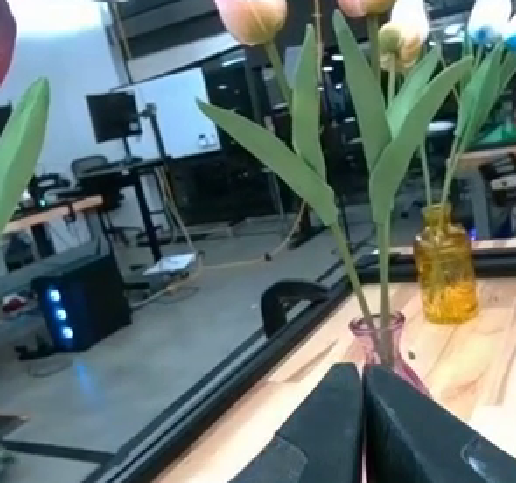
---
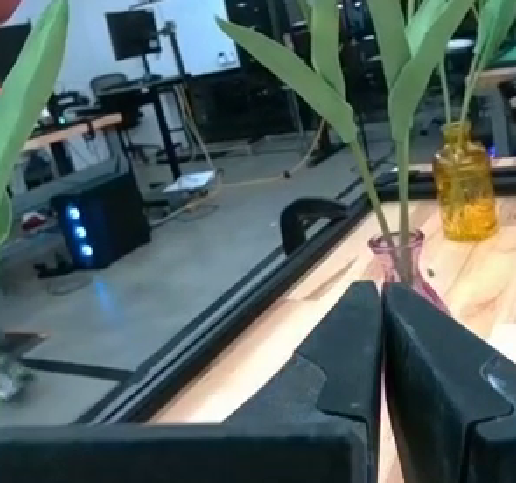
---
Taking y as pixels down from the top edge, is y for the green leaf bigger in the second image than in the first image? no
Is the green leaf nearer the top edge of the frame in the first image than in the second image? no
